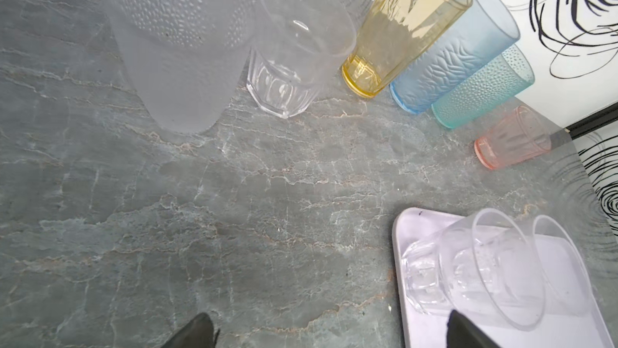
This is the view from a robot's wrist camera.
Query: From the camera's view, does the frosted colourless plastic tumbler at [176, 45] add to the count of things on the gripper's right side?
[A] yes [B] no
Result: [B] no
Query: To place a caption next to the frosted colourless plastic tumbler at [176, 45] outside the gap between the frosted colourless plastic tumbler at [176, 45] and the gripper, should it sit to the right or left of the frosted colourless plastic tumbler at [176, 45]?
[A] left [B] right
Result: [A] left
